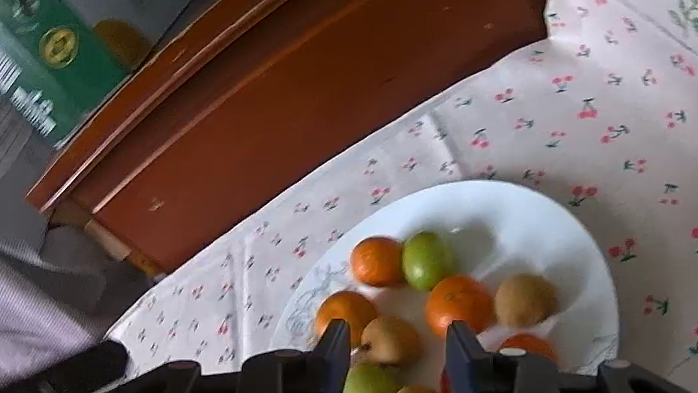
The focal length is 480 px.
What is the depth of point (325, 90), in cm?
35.7
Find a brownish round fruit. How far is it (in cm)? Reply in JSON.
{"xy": [524, 298], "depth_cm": 21.1}
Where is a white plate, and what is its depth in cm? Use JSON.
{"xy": [502, 230], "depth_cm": 26.2}
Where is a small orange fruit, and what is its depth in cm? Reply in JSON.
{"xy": [459, 298], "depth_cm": 22.5}
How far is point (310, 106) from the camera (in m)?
0.364
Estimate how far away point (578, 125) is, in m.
0.287
